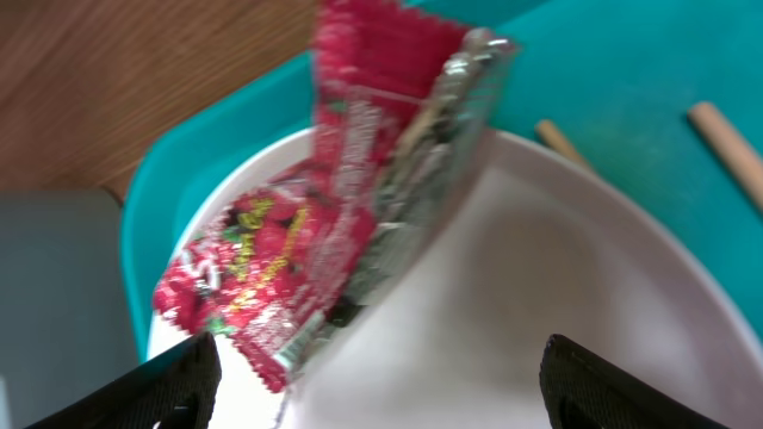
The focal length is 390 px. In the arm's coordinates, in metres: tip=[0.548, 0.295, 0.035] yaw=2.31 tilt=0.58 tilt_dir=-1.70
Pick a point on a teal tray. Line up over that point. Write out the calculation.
Teal tray: at (624, 60)
Where the gripper would land: (413, 324)
Error right in the picture ≈ 0.057 m
Error up in the picture ≈ 0.076 m
Picture right, in the arm's axes = (cos(yaw), sin(yaw)) = (cos(2.31), sin(2.31)) = (-0.674, 0.739)
Picture up, in the arm's axes = (-sin(yaw), cos(yaw)) = (-0.739, -0.674)
Move = error right × picture right + error up × picture up = 0.057 × (-0.674, 0.739) + 0.076 × (-0.739, -0.674) = (-0.095, -0.009) m
New position = tip + move = (0.548, 0.295) + (-0.095, -0.009) = (0.453, 0.286) m
Distance to move = √((-0.095)² + (-0.009)²) = 0.095 m
Lined up already (within 0.02 m)? 0.095 ≥ 0.02, so no
